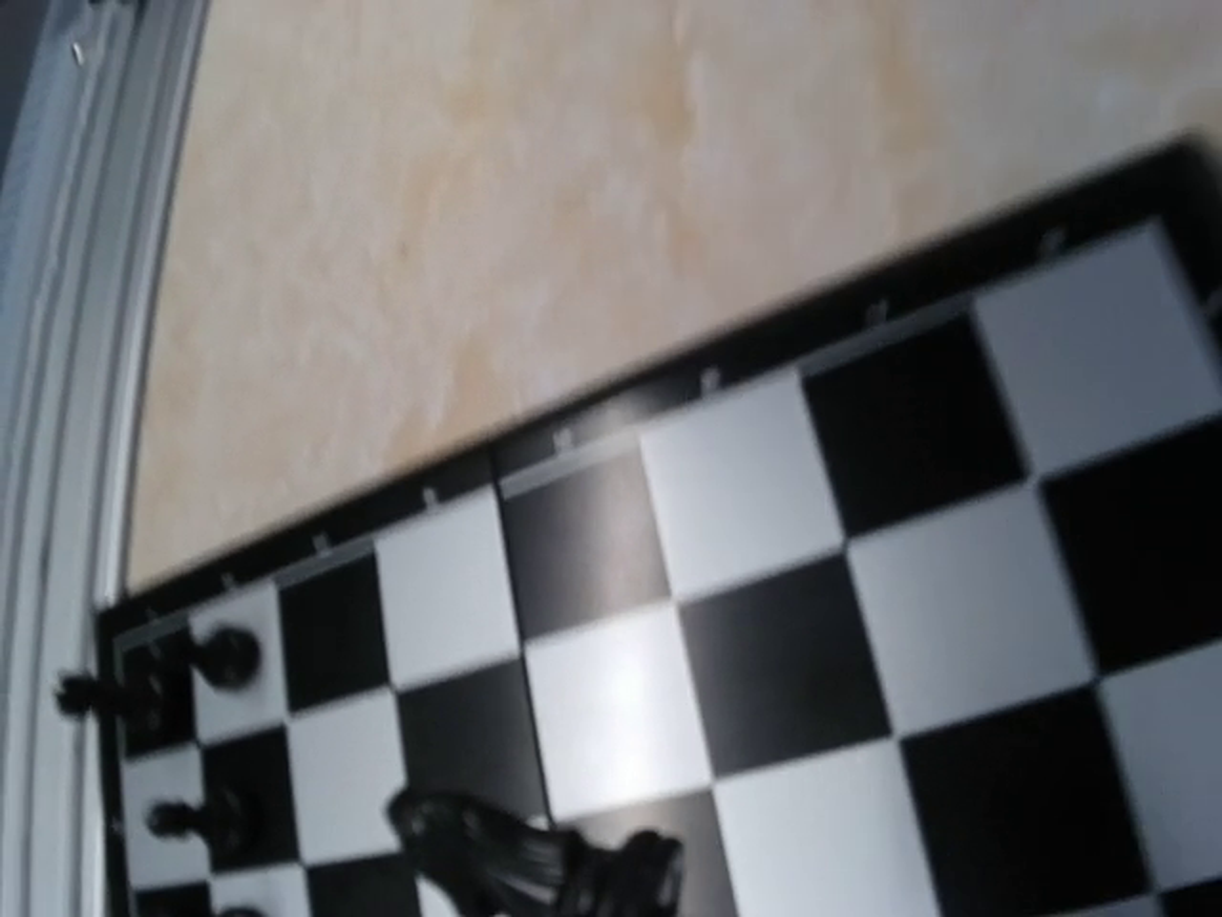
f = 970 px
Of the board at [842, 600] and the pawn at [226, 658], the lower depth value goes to the board.
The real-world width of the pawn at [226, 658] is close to 1.5 centimetres.
